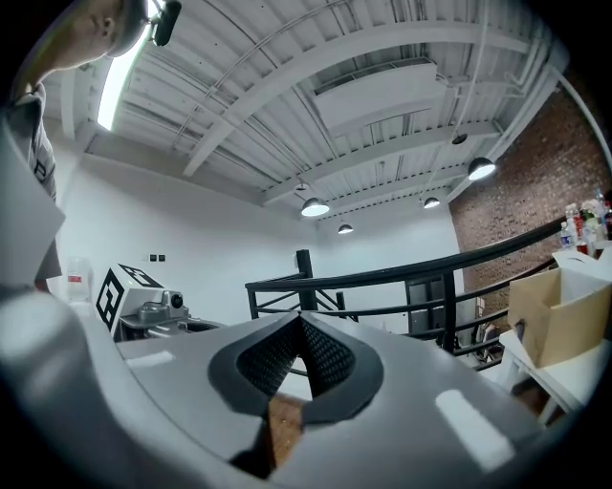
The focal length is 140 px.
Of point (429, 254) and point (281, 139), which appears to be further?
point (429, 254)

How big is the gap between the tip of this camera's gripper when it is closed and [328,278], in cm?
81.3

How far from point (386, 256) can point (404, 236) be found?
3.494 ft

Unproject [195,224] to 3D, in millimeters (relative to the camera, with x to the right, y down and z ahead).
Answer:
(-1738, -259, 2044)

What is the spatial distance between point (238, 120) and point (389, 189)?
419.7 cm

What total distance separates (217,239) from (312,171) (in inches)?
90.61

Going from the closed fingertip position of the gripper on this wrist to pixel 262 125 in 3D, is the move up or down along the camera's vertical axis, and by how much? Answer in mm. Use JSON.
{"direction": "up", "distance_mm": 1702}

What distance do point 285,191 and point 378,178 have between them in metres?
2.553

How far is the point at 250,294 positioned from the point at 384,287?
17.346 feet

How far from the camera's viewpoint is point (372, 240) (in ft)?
18.102

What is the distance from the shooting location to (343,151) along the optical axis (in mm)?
2454

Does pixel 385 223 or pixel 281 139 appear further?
pixel 385 223

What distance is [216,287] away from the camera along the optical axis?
2.174 m

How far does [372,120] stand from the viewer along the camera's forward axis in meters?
1.425

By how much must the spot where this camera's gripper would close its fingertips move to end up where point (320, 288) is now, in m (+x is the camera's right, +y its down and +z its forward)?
(0.128, 0.260, 0.800)

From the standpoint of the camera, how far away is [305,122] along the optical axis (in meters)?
1.773

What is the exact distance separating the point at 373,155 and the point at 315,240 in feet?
13.499

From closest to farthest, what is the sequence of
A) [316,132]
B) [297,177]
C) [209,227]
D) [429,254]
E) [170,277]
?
[170,277]
[316,132]
[209,227]
[297,177]
[429,254]

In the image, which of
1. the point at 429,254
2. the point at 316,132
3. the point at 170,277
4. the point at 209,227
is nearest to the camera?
the point at 170,277

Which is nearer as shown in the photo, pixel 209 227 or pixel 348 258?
pixel 209 227

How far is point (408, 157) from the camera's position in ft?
8.598

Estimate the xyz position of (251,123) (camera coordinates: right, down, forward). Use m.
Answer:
(-0.712, -1.639, 1.630)

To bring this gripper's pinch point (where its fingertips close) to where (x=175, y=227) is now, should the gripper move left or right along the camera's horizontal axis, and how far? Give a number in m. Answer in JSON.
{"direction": "left", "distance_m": 1.887}

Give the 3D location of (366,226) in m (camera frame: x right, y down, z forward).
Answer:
(2.679, -0.581, 5.684)

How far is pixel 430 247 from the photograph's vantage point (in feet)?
14.501

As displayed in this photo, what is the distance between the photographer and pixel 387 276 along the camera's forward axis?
70.8 cm

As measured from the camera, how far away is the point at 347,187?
3.944 metres
